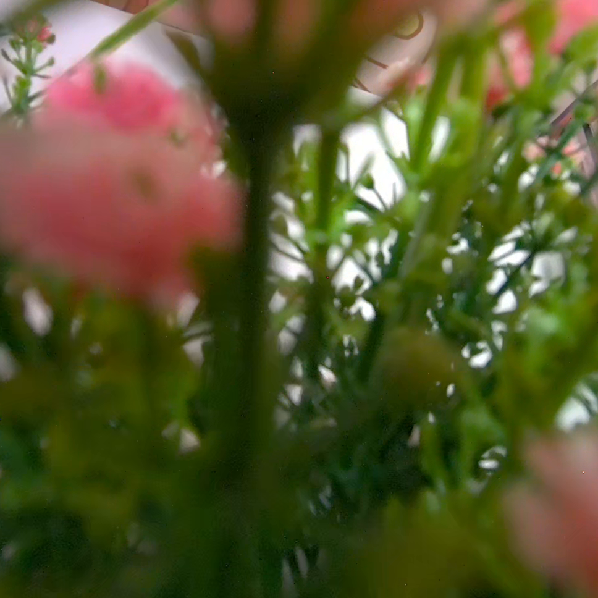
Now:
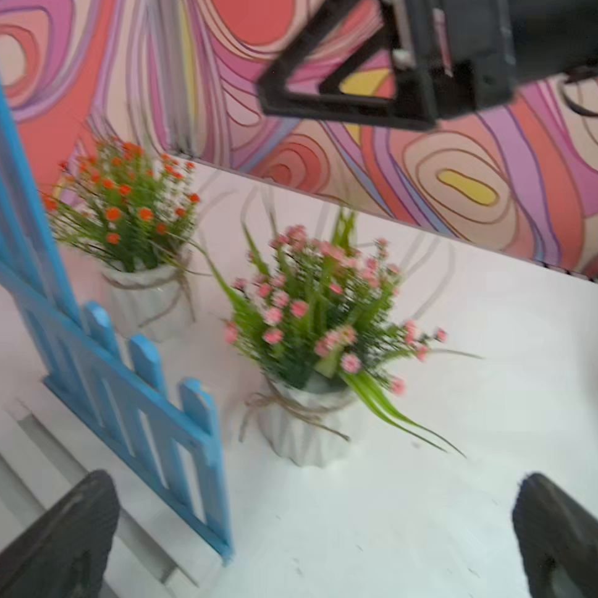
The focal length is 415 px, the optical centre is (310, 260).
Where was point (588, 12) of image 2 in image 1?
moved
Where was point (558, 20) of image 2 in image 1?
out of view
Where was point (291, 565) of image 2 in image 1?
out of view
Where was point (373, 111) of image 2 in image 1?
moved
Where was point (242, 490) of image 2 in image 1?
out of view
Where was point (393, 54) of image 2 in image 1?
moved
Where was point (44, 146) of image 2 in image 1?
out of view
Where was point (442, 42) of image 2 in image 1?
out of view
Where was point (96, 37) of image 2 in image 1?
out of view
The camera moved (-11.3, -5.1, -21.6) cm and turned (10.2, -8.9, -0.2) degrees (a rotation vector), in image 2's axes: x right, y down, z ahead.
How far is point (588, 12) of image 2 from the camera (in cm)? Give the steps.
Match in image 1: it moved, so can't triangulate
Depth by eye ≈ 15.9 cm
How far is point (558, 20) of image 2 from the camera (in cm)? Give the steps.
Match in image 1: out of view, so can't triangulate
Depth by eye ≈ 16.0 cm
